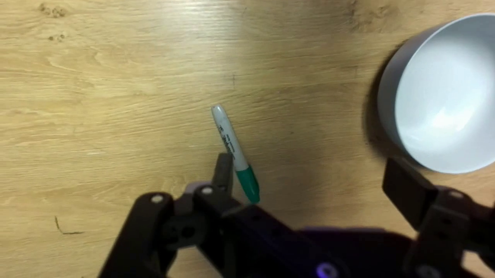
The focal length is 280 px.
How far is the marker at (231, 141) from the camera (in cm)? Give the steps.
True size ≈ 14.0 cm
Edge pixels: (216, 105), (257, 202)
Size in the image = √((257 − 216)² + (202 − 105)²) = 105 px
Depth = focal length × true size ÷ size in the image = 280 × 14.0 ÷ 105 = 37.3 cm
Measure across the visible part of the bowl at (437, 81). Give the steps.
True size ≈ 16.5 cm
Edge pixels: (436, 26), (436, 170)
Size in the image = 170 − 26 = 144 px
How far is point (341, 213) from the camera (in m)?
0.415
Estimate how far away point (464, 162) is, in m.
0.359
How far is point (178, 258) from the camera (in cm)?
40.5
